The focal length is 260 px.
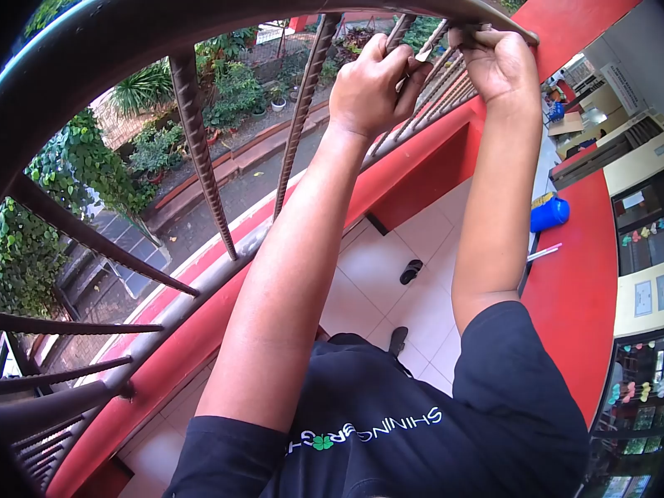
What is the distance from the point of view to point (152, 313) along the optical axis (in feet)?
1.466

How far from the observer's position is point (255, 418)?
0.165 meters

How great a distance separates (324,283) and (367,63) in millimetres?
219

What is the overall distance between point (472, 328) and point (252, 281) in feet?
0.800

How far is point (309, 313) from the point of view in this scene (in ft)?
0.764

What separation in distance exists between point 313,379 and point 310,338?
0.146 metres

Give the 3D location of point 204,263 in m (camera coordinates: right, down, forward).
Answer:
(-0.275, 0.030, 0.500)

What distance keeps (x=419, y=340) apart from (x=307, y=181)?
1.922m

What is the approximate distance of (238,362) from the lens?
191 mm

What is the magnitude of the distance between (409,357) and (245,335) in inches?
74.30

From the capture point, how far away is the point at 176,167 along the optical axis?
4766 millimetres

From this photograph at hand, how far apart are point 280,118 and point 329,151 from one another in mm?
7030

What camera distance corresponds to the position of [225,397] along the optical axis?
6.78 inches

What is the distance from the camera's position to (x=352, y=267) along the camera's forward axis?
1.972m

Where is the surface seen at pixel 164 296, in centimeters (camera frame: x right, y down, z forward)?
(-36.7, 10.4, 46.6)

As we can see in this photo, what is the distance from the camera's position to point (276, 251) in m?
0.225

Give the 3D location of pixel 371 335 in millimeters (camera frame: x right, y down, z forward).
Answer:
(278, 626, 1767)

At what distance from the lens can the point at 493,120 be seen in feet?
0.616
